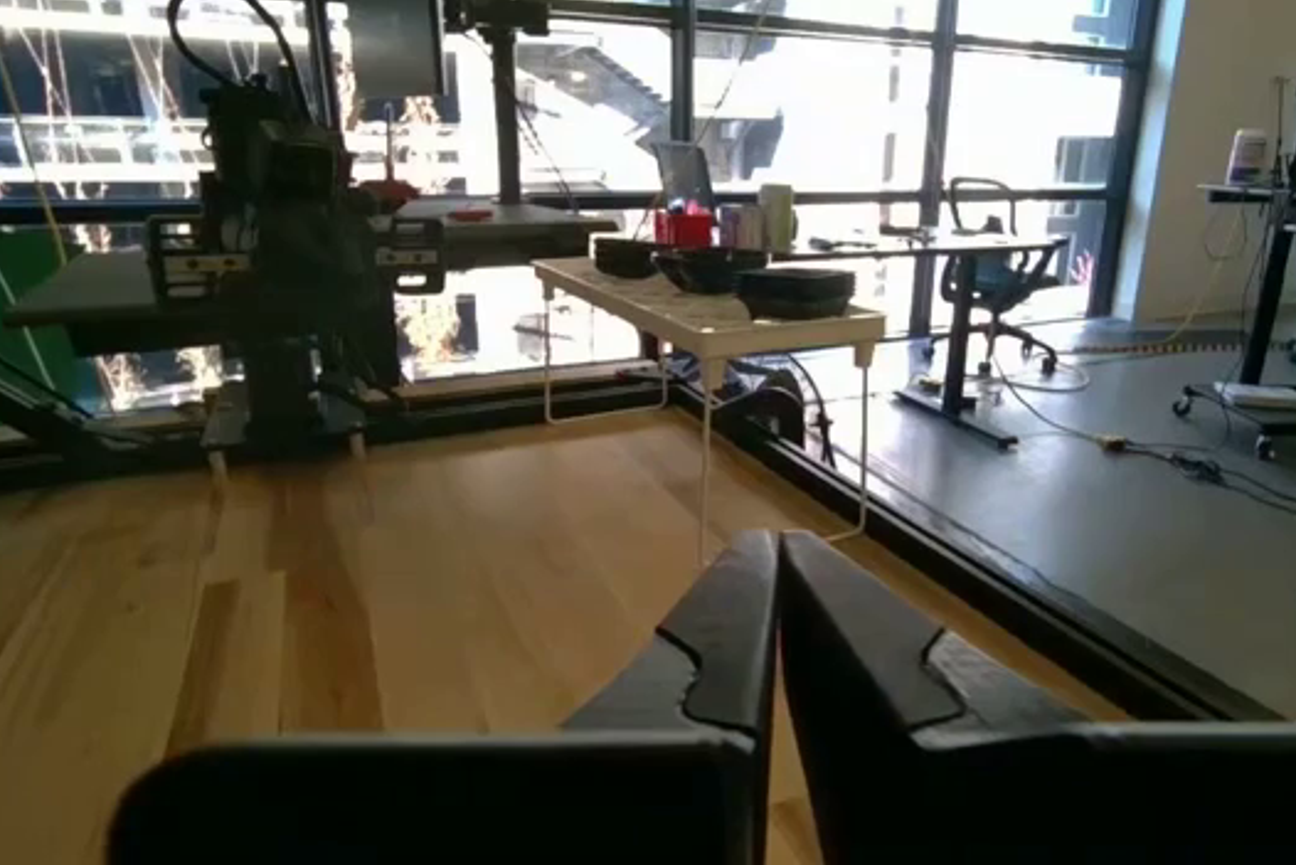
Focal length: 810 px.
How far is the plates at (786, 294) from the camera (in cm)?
53.8
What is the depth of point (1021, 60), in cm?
392.8
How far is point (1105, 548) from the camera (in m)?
2.34
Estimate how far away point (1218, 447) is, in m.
3.14
